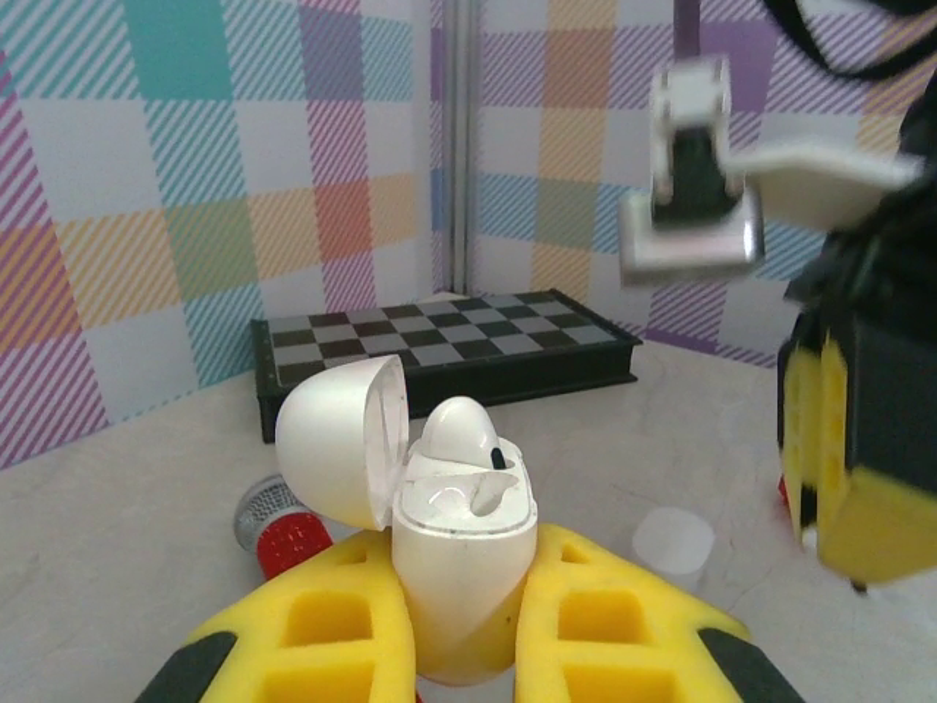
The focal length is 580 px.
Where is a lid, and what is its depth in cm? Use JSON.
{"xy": [343, 421], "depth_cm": 7.2}
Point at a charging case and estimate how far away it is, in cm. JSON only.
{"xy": [460, 516], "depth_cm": 7.3}
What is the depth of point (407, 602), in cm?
7.3
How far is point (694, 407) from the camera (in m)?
0.53
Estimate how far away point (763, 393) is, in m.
0.55
